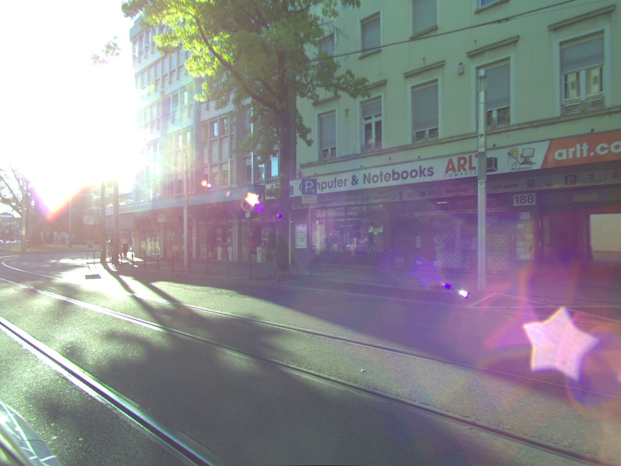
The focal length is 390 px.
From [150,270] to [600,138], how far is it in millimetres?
16854

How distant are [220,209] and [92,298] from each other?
15.5m

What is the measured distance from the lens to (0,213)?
200ft

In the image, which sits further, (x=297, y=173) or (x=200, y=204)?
(x=200, y=204)

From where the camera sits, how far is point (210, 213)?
1030 inches

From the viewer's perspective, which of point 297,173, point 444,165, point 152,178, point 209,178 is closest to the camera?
point 444,165

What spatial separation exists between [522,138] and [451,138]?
3.54 meters

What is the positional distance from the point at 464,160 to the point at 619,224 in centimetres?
2583

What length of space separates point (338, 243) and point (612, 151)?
1087cm

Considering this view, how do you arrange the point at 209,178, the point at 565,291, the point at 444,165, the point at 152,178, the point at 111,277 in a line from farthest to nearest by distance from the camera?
1. the point at 152,178
2. the point at 209,178
3. the point at 111,277
4. the point at 444,165
5. the point at 565,291

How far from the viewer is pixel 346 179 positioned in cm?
1526

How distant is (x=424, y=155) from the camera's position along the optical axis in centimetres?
1297

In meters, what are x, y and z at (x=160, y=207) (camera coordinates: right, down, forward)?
(-11.37, -1.85, 29.75)

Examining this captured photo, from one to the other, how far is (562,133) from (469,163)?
2.55 m

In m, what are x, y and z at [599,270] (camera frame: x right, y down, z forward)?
(9.31, 1.18, 12.18)

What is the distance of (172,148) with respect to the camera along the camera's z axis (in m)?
29.5

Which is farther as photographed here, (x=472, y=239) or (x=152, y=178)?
(x=152, y=178)

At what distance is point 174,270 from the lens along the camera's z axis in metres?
17.9

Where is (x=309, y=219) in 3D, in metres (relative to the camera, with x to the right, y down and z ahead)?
(-0.05, -0.64, 19.13)

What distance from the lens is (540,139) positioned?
34.7 feet

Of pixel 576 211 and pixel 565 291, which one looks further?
pixel 576 211

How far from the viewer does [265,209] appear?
70.5 feet

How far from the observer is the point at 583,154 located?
388 inches
